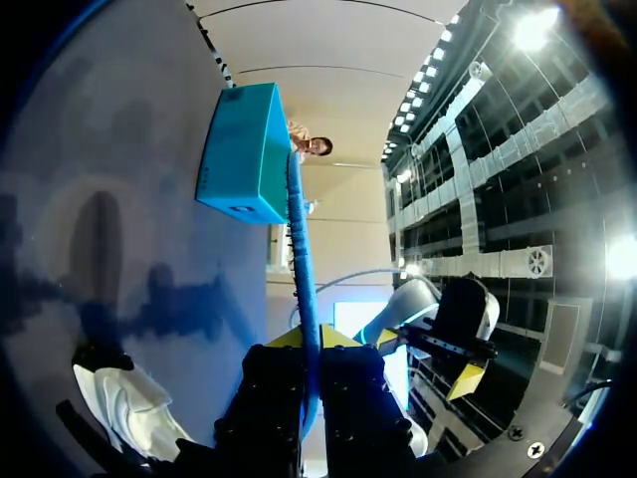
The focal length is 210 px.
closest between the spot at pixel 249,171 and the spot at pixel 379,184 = The spot at pixel 249,171.
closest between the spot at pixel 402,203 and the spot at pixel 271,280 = The spot at pixel 271,280.
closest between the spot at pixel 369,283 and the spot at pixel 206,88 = The spot at pixel 206,88.
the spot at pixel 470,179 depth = 11.2 ft.
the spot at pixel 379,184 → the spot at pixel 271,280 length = 6.1 ft.
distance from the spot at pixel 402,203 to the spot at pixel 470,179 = 9.7 ft.
